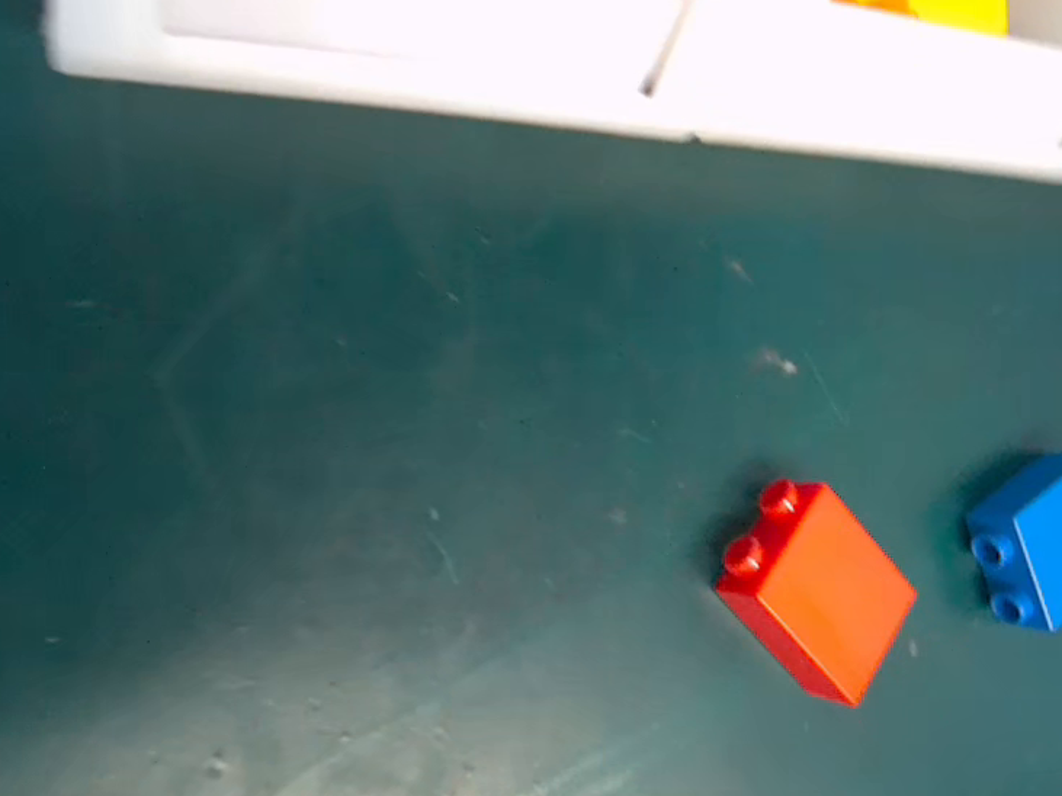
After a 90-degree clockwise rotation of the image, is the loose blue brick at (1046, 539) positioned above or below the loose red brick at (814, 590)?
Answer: below
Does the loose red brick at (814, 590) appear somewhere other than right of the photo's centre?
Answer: no
